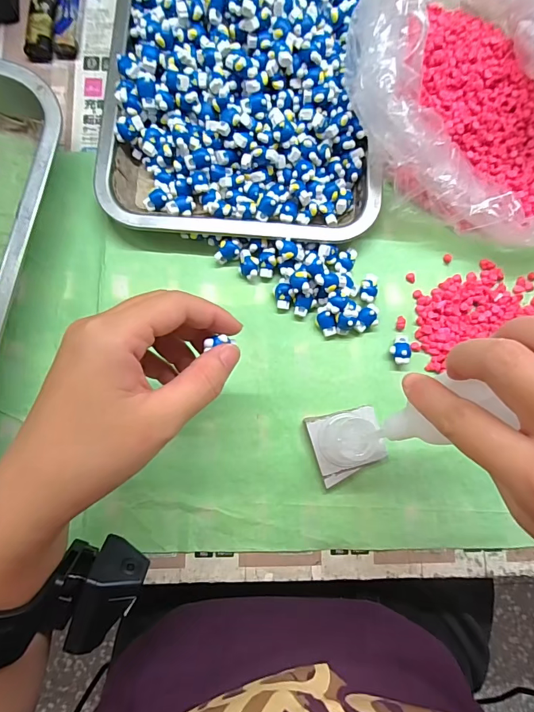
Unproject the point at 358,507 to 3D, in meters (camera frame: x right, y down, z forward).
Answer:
(0.065, 0.109, 0.275)

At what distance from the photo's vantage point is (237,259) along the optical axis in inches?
12.17

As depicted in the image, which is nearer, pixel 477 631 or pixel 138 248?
pixel 138 248

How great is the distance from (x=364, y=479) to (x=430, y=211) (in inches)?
8.19

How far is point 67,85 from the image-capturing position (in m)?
0.336

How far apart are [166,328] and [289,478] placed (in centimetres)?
14.9

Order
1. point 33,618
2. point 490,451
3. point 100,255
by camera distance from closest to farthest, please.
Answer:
1. point 490,451
2. point 33,618
3. point 100,255

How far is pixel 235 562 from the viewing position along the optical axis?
27.0cm

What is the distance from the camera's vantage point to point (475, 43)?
317mm

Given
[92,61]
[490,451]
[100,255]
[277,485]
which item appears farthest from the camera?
[92,61]

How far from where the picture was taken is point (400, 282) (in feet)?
1.020

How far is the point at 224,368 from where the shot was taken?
0.207 metres

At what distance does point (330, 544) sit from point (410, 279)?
0.679 ft

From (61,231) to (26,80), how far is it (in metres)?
0.097

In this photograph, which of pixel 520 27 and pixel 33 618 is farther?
pixel 520 27

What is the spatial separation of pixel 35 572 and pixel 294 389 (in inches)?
7.34

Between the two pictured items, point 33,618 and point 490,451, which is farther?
point 33,618

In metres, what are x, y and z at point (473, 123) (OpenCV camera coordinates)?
(0.155, -0.172, 0.306)

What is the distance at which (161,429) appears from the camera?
182mm

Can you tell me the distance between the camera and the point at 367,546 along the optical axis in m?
0.269

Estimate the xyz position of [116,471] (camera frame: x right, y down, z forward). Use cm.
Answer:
(-6.6, 5.2, 17.4)

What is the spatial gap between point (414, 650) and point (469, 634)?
115 millimetres

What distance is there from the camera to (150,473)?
0.915ft
